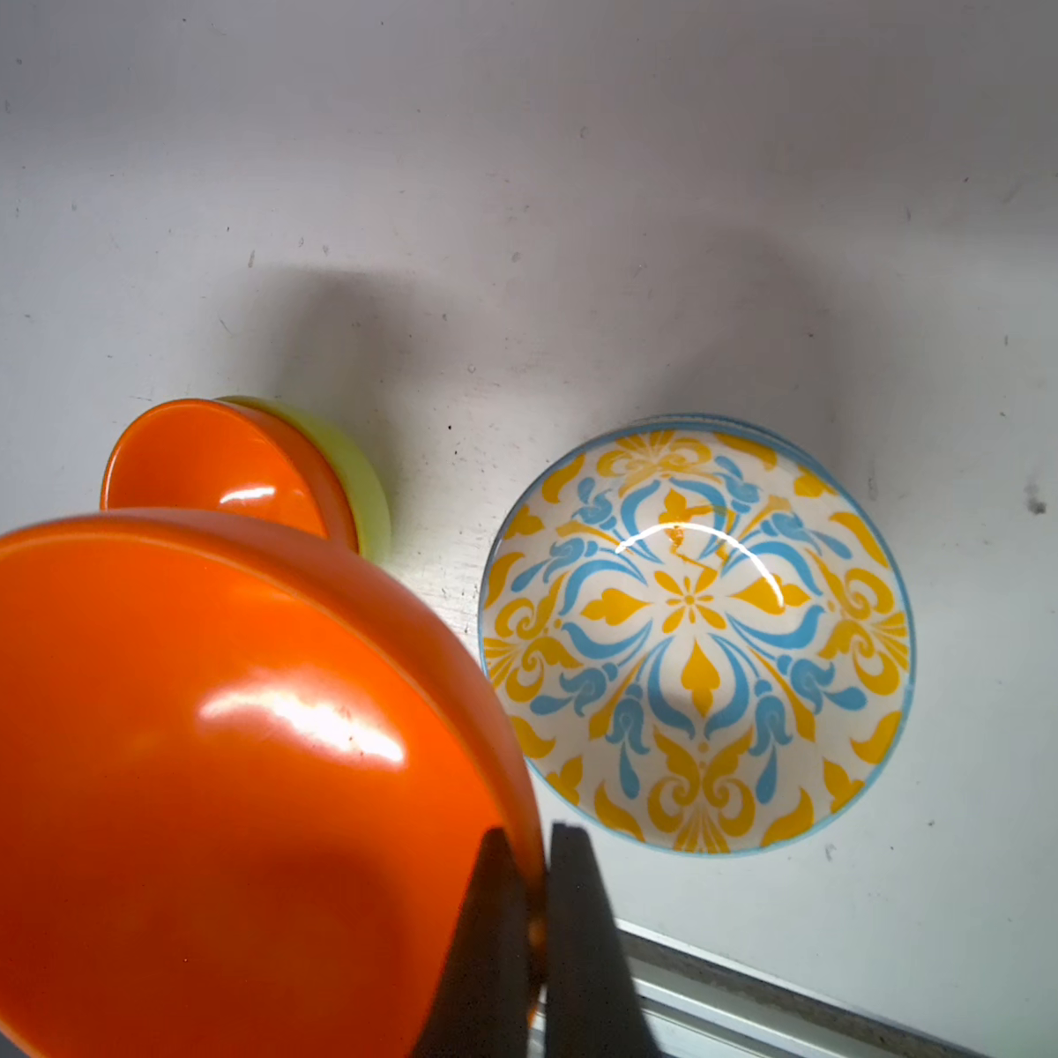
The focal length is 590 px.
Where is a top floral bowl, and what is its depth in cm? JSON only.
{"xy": [697, 614], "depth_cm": 21.0}
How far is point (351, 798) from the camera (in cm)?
12.2
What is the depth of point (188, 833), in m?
0.115
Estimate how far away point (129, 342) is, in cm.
32.2
